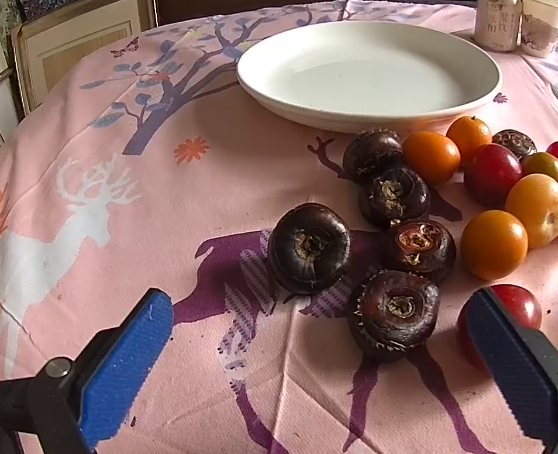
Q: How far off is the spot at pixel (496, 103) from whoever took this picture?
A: 11.4 inches.
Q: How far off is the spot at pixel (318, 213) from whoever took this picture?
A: 7.1 inches.
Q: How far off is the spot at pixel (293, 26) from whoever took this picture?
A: 19.4 inches.
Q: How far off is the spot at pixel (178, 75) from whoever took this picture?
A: 16.4 inches.
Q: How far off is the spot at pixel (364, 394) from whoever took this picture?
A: 5.7 inches.
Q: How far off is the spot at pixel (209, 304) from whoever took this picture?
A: 7.5 inches.
